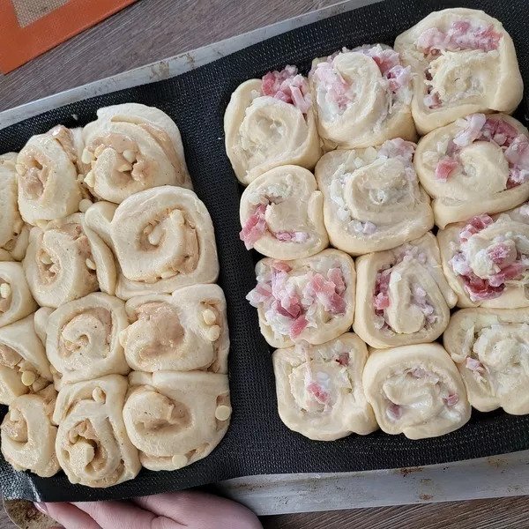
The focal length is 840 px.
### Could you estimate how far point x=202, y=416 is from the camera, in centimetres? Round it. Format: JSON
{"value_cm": 58}

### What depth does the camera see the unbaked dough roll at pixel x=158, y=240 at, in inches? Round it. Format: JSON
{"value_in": 23}

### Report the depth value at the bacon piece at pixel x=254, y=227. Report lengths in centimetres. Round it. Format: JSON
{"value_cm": 56}

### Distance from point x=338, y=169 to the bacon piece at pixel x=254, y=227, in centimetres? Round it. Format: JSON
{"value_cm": 7}

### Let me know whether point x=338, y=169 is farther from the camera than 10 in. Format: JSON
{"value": true}

